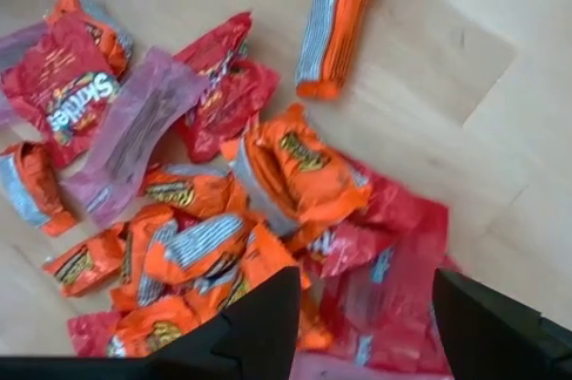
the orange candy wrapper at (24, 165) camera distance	25.5 cm
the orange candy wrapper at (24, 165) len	6.9 cm
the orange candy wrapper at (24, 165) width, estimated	3.3 cm
